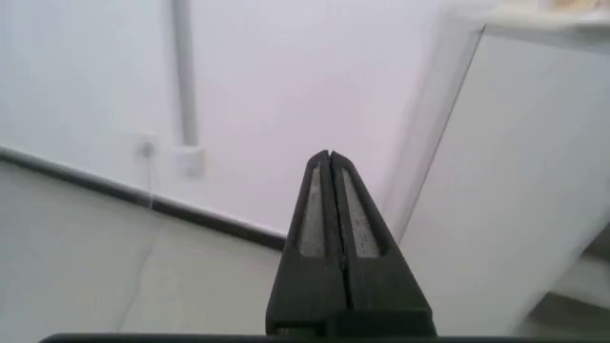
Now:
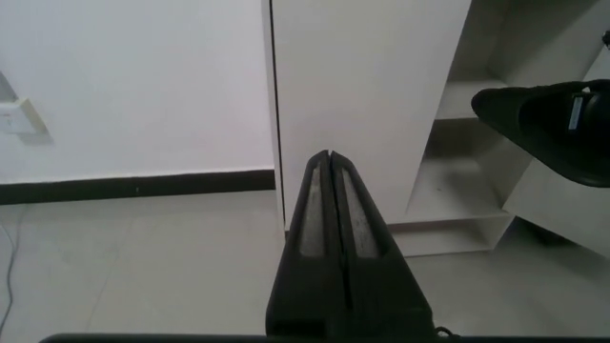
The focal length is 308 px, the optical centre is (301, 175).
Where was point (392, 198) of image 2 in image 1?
[477, 326]
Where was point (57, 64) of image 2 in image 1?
[231, 130]
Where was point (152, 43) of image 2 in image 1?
[304, 132]
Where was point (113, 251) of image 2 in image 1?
[223, 277]
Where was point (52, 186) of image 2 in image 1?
[192, 208]
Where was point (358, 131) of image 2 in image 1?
[464, 269]
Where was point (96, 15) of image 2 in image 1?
[272, 106]
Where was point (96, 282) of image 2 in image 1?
[206, 300]
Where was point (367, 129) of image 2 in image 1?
[473, 270]
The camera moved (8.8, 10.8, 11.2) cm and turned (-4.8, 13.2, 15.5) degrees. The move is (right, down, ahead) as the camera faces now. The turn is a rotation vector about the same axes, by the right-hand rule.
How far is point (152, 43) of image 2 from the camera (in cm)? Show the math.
Same point in image 1: (304, 132)
Lens distortion: small
Corrected for the turn = (304, 132) rotated by (4.8, -13.2, -15.5) degrees = (216, 115)
Parallax in y = 115 − 43 = 72 px
Pixels from centre = 115 − 175 = -60 px
Depth = (focal length × move down − pixels from centre × move ahead) / parallax = (308 × 10.8 − (-60) × 11.2) / 72 = (3326.4 − (-672)) / 72 = 3998.4 / 72 = 55.5 cm
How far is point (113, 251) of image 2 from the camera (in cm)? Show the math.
Same point in image 1: (223, 277)
Lens distortion: small
Corrected for the turn = (223, 277) rotated by (4.8, -13.2, -15.5) degrees = (175, 284)
Parallax in x = 175 − 113 = 62 px
Pixels from centre = 175 − 301 = -126 px
Depth = (focal length × move right − pixels from centre × move ahead) / parallax = (308 × 8.8 − (-126) × 11.2) / 62 = (2710.4 − (-1411.2)) / 62 = 4121.6 / 62 = 66.5 cm
